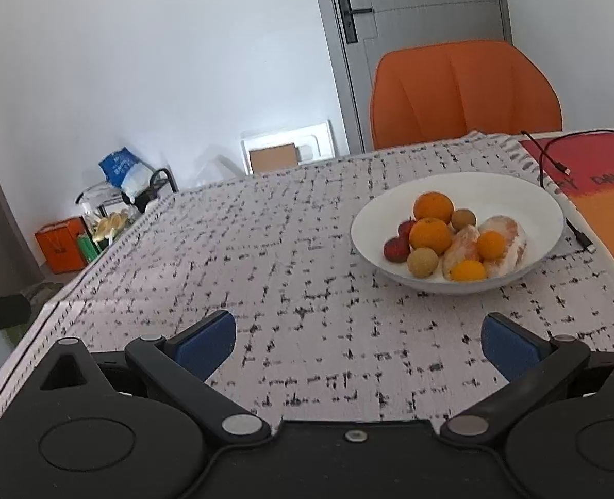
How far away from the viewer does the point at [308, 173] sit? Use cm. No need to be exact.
65 cm
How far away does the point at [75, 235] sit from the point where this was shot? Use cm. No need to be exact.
219 cm
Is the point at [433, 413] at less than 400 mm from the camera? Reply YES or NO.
YES
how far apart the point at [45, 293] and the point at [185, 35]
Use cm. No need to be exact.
188 cm
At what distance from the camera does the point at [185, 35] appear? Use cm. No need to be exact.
167 cm
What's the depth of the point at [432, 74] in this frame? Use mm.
821 mm
